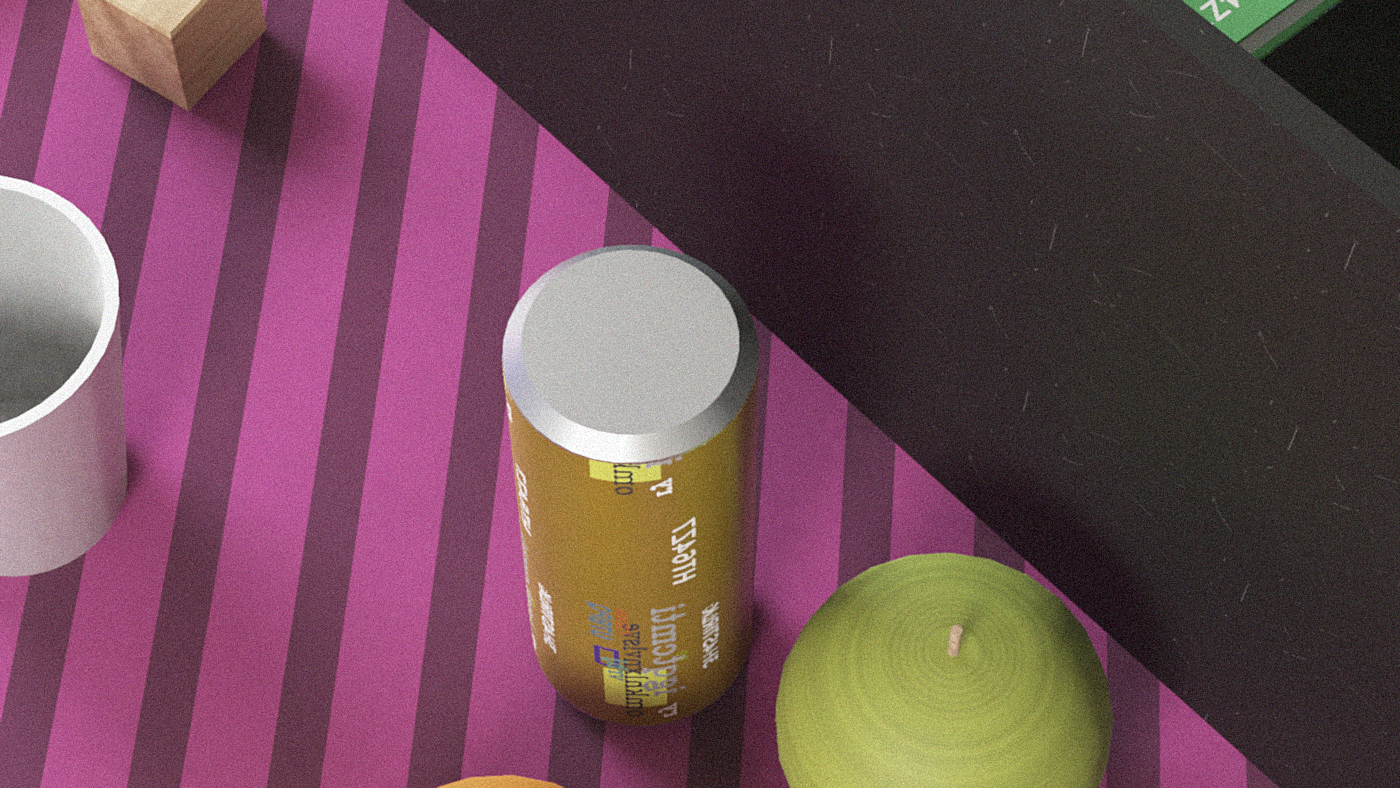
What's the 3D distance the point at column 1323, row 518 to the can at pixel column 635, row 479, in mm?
141mm
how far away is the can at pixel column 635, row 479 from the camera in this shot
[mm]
645mm
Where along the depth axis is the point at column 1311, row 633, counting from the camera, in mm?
683mm
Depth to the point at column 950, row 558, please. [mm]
708mm
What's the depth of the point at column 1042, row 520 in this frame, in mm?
753mm
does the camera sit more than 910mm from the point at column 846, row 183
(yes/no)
no
